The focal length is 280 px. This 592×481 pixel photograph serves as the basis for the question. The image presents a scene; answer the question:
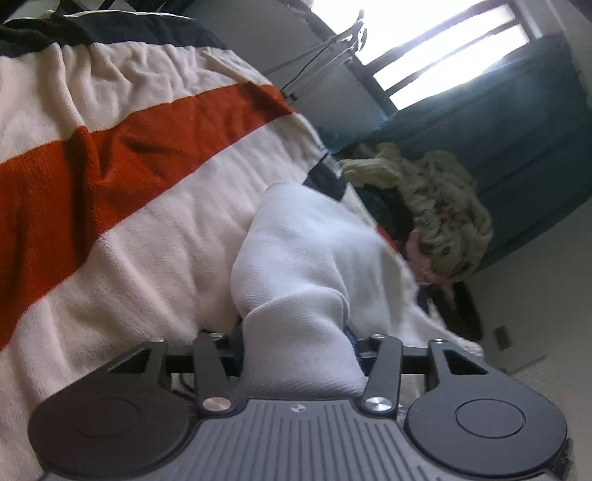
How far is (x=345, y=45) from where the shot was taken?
103.7 cm

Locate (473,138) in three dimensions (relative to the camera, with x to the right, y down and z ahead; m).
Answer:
(1.115, -0.752, 1.391)

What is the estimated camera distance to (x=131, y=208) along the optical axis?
0.490 ft

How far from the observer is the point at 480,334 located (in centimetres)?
154.9

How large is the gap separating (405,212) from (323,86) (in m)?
0.878

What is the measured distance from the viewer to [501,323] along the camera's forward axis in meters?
1.514

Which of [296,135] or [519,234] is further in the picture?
[519,234]

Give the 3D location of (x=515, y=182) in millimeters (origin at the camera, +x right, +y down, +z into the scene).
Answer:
(1564, -527, 1489)

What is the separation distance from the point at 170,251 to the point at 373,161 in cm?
127.9

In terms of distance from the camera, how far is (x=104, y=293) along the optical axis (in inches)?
4.52

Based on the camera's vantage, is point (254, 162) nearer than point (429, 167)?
Yes

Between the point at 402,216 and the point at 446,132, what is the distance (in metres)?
0.667

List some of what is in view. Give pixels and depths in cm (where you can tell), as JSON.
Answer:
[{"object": "white sock", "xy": [296, 266]}, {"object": "teal curtain", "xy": [518, 130], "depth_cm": 126.6}]

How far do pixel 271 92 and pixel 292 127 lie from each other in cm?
9.0

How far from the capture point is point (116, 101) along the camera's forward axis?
0.167m

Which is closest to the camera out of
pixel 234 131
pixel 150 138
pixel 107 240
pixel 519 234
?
pixel 107 240

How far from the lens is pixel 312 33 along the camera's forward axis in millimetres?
1214

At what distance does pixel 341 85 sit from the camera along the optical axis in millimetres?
1391
